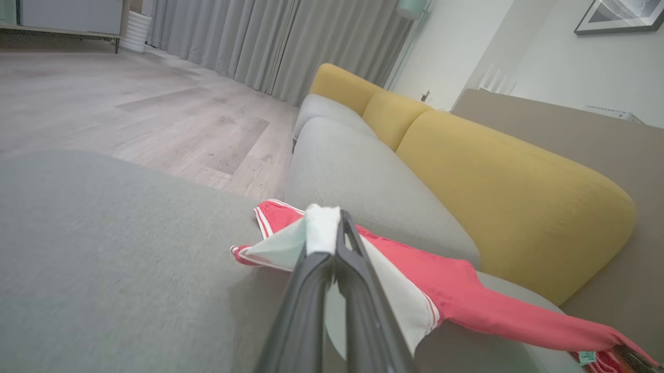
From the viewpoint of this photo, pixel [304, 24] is 123 inches away.
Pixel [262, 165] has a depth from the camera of 57 inches.
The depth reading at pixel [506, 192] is 31 inches.
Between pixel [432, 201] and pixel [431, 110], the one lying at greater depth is pixel [431, 110].
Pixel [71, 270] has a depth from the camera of 8 inches.
